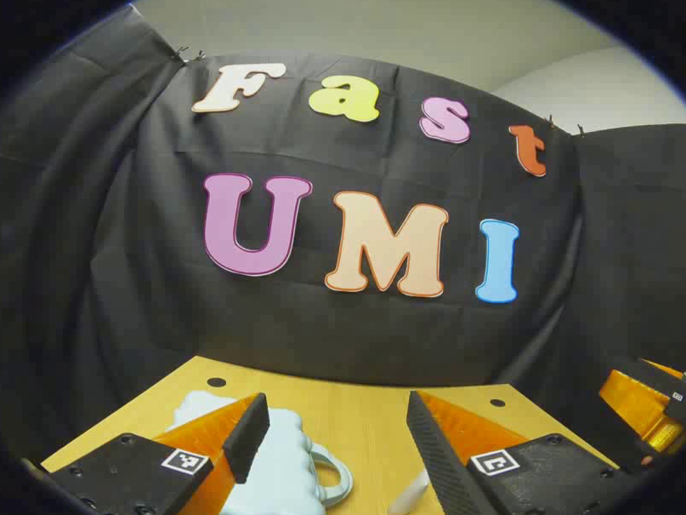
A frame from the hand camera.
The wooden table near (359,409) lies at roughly 57.1 centimeters from the camera.
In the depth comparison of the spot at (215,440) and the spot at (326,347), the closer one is the spot at (215,440).
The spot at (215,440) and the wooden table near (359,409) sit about 60.7 centimeters from each other.
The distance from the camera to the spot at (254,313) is 70.5 centimeters.
